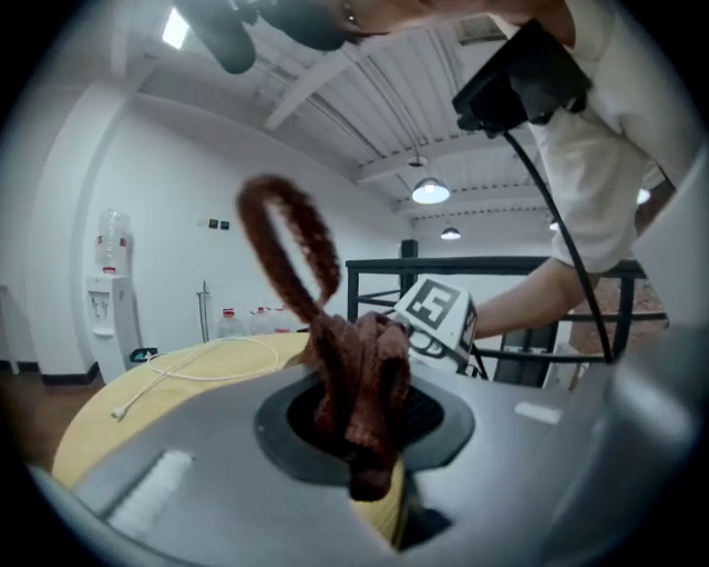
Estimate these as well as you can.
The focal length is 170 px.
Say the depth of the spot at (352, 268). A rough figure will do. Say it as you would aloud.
three feet
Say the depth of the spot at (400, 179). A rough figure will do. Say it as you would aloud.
ten feet
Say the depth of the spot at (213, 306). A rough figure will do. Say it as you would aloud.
four feet
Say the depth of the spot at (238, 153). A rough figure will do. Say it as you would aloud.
four feet
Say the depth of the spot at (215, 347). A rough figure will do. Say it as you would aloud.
one foot
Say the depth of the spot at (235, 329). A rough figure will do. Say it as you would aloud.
four feet
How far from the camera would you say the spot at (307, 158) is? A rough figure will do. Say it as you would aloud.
seven feet
